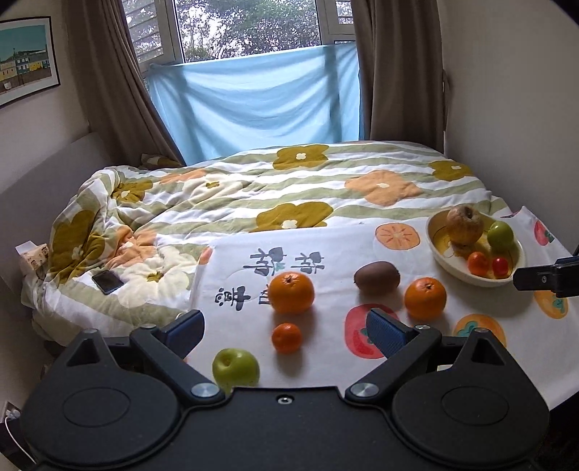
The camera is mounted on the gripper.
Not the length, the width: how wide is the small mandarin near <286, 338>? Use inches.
In reality, the small mandarin near <286, 338> is 1.4 inches wide.
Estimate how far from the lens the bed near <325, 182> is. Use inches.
Relative to the camera, the bed near <325, 182> sits at a depth of 41.0 inches.
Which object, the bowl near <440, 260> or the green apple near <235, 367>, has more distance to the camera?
Of the bowl near <440, 260> and the green apple near <235, 367>, the one with the larger depth is the bowl.
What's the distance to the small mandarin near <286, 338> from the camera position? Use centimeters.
The camera sees the small mandarin near <286, 338> at a depth of 30.3 centimeters.
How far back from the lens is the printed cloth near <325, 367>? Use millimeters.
The range from the camera to the printed cloth near <325, 367> is 294 millimeters.
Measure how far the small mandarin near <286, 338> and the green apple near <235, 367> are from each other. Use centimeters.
Going straight from the small mandarin near <286, 338> to the green apple near <235, 367> covers 7.1 centimeters.
